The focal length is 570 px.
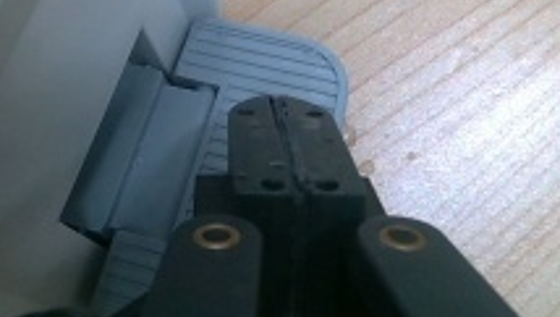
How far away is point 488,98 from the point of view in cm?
13.1

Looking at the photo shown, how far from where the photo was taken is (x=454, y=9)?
14.1 centimetres

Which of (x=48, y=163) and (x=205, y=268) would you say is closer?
(x=205, y=268)

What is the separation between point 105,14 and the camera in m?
0.096

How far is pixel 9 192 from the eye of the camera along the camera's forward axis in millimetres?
80

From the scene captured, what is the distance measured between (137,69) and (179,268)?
70 millimetres

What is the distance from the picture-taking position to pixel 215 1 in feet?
0.444

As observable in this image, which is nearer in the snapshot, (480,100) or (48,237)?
(48,237)

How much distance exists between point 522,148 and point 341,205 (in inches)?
2.53

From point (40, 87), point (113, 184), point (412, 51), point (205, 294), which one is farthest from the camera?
point (412, 51)

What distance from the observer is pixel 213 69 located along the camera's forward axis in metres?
0.128

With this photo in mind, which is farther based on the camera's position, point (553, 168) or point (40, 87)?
point (553, 168)

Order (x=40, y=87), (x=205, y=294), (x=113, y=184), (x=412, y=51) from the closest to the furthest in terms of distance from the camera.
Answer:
(x=205, y=294) → (x=40, y=87) → (x=113, y=184) → (x=412, y=51)

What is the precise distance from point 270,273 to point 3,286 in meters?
0.038

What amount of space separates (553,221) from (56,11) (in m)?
0.102

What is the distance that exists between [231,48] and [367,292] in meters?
0.075

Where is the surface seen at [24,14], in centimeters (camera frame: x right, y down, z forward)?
(-3.5, -2.0, 7.3)

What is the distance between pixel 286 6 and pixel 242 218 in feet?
0.277

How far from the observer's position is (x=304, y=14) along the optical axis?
0.477ft

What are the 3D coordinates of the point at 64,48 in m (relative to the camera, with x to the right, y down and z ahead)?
(-0.034, -0.017, 0.086)

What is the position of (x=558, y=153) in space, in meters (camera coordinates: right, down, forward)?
(0.057, -0.001, 0.125)

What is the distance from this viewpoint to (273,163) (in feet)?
0.277

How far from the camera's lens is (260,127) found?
0.094 m
